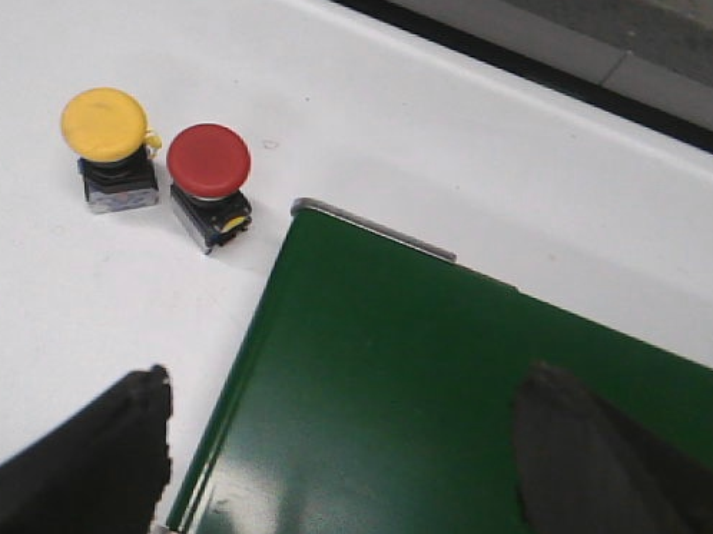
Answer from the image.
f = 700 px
The yellow button at (x=105, y=123) is how far from the red button at (x=206, y=156)?
A) 3.1 centimetres B) 4.9 centimetres
-> B
Compared to 1.8 centimetres, is the red button at (x=206, y=156) wider?
A) No B) Yes
-> B
Please work out how wide the yellow button at (x=105, y=123) is.
A) 5.4 centimetres B) 2.5 centimetres C) 7.9 centimetres D) 3.7 centimetres
-> D
